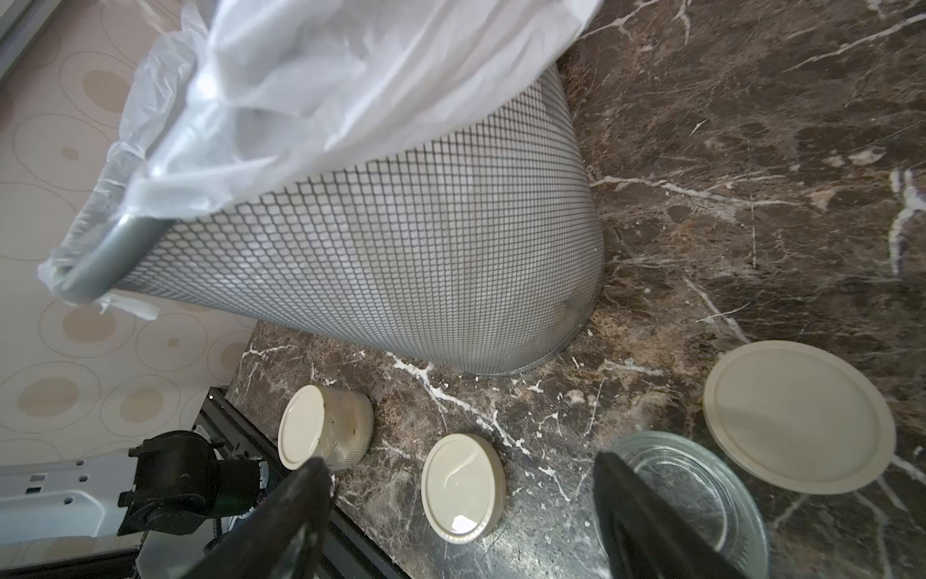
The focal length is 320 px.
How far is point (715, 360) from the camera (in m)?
0.230
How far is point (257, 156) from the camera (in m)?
0.070
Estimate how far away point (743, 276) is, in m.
0.238
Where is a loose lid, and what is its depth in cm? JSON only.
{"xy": [796, 410], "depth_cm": 18.9}
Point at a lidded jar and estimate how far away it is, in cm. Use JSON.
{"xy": [325, 425], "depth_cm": 32.9}
